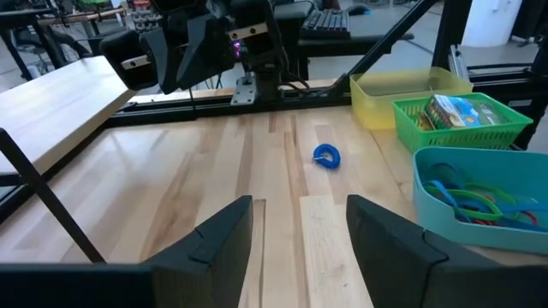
Query: Would the green basket at (493, 136) be too far for the gripper if its fingertips can move just 0.2m?
Result: yes
Query: Is the end effector positioned to the right of the teal tray at (512, 170)?
Result: no
